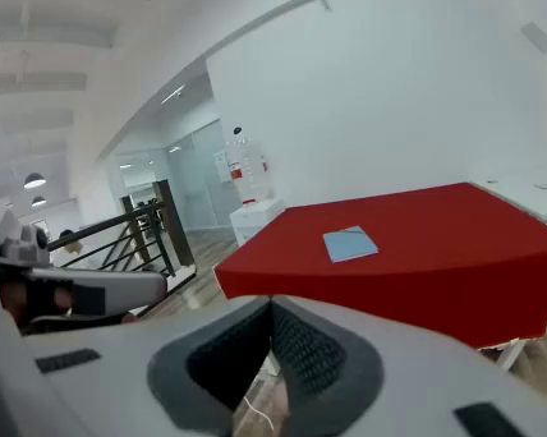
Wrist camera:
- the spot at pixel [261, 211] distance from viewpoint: 1.2 metres.
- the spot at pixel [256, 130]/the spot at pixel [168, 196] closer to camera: The spot at pixel [256, 130].
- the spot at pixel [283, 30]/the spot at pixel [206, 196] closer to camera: The spot at pixel [283, 30].
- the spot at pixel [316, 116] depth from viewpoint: 1.1 metres.
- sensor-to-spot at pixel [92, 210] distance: 3.3 metres.
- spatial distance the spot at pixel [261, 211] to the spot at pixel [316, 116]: 0.7 metres.
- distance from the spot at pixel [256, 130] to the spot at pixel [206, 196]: 3.6 metres.
